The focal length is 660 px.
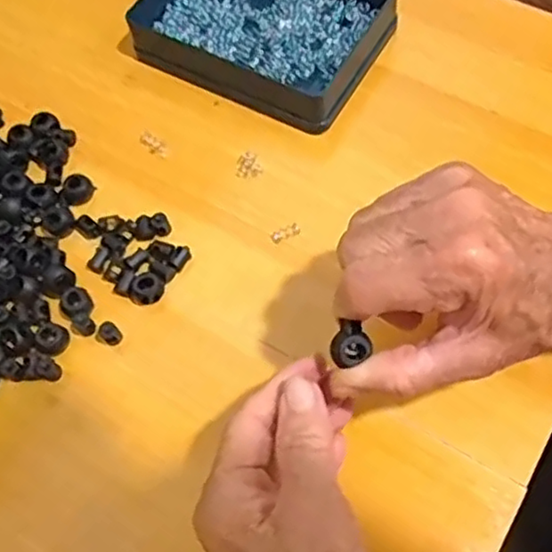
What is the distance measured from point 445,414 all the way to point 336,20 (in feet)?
0.899

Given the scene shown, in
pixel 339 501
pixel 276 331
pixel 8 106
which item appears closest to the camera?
pixel 339 501

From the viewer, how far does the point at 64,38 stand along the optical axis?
480 millimetres

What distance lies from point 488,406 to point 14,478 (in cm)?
24.7

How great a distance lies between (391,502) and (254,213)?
0.184 metres

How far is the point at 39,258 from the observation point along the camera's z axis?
1.266 feet

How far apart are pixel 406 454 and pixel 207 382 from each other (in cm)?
11.1

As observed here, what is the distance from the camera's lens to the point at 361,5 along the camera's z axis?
1.486 feet

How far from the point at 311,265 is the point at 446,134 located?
0.124m

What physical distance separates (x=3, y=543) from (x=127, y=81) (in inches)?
11.59

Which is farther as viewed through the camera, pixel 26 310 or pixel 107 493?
pixel 26 310

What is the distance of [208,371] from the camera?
35.7cm

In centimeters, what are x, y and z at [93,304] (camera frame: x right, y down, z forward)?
(-10.3, 1.6, 38.0)

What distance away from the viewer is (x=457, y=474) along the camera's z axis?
0.318 metres

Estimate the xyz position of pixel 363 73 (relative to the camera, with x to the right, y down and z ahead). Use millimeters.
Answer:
(60, -136, 455)

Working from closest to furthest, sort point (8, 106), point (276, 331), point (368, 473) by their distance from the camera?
point (368, 473), point (276, 331), point (8, 106)

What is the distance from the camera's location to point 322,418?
0.267 meters

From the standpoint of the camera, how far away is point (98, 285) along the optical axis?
1.263 ft

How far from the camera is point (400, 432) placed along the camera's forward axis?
329 millimetres

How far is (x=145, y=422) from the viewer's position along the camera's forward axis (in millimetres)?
345

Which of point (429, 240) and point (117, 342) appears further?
point (117, 342)

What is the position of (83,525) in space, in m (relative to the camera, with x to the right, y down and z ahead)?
(-0.095, 0.124, 0.326)

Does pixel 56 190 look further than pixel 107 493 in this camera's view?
Yes
